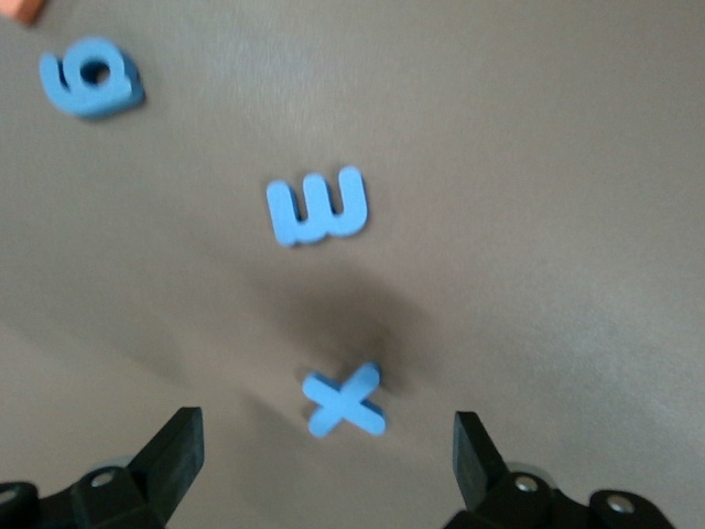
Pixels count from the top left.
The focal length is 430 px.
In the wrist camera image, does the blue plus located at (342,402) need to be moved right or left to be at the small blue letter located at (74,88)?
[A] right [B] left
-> [B]
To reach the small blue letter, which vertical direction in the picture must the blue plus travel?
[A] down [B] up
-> [B]
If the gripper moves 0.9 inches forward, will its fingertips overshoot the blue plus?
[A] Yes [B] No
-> [A]
